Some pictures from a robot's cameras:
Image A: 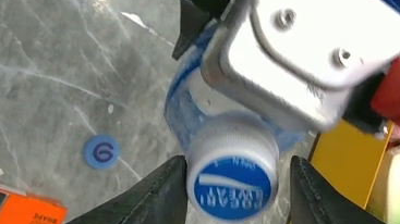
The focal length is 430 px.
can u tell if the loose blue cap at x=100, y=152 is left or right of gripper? Left
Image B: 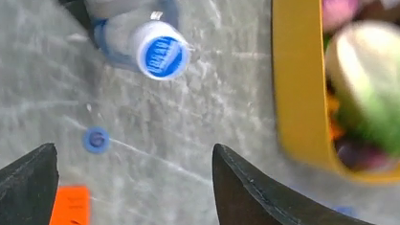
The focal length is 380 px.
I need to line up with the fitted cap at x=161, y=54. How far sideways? Right 13 millimeters
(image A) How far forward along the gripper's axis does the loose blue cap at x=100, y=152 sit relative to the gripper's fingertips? 144 millimeters
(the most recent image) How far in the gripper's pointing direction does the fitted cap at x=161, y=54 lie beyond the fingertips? 77 millimeters
